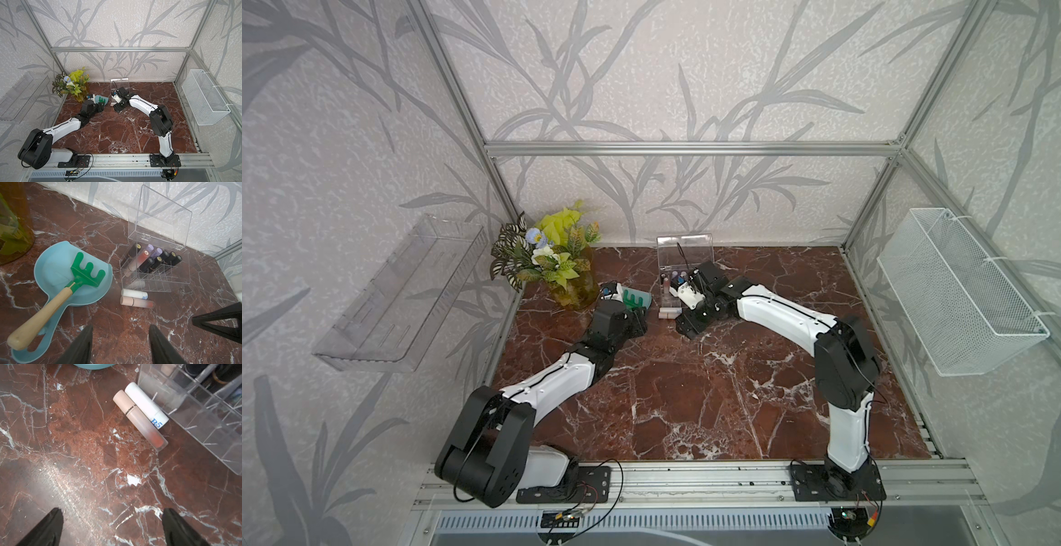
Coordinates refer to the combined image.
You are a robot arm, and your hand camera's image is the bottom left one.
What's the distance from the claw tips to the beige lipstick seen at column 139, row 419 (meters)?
The fingertips are 0.111 m from the beige lipstick seen at column 139, row 419.
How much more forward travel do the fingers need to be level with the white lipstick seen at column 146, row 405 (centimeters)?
Close to 10.8 cm.
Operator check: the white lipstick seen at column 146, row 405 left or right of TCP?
The answer is right.
